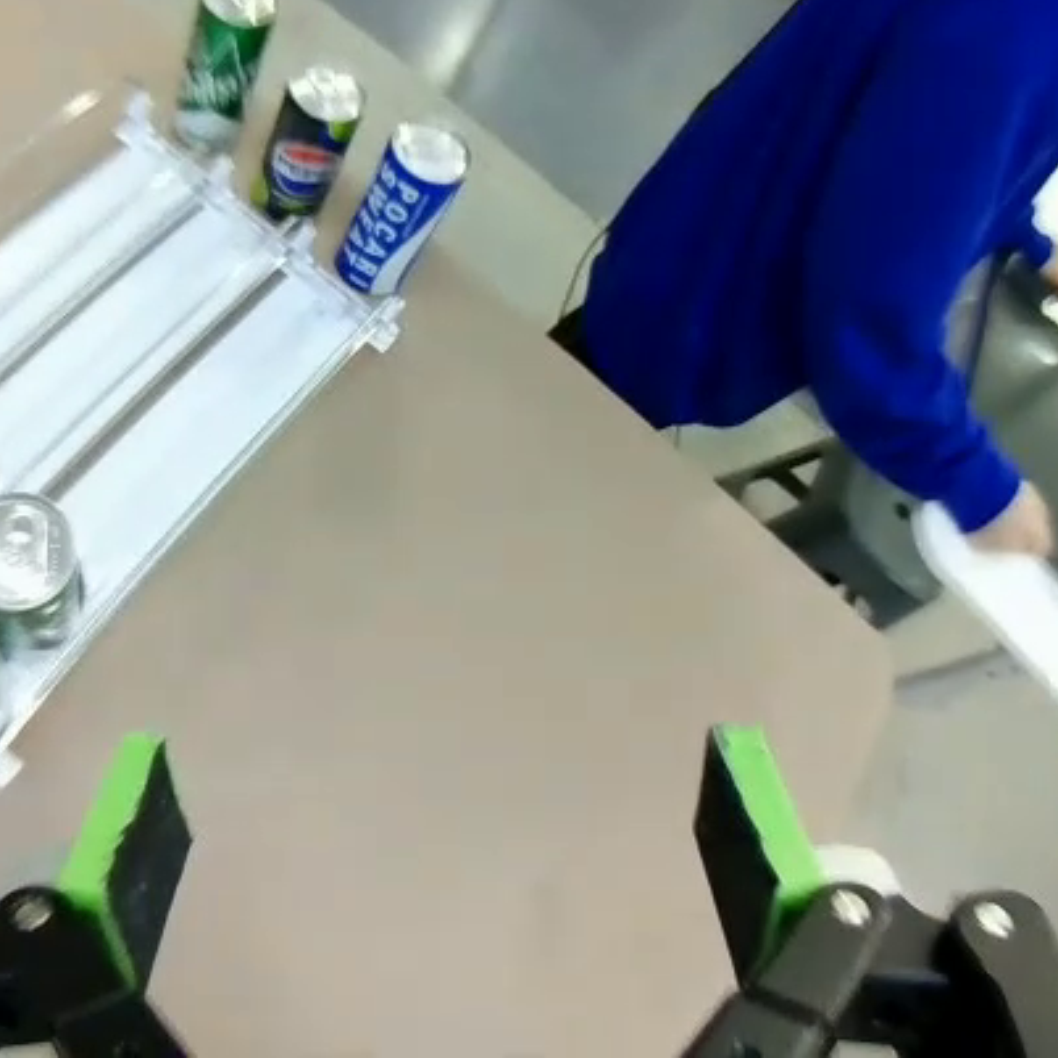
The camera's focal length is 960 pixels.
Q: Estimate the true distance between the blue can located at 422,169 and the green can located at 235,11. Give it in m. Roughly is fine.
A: 0.16
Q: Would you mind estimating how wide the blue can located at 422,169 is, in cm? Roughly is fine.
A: 5
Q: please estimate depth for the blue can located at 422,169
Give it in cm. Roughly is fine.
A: 55
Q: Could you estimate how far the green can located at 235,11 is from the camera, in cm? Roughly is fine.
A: 54
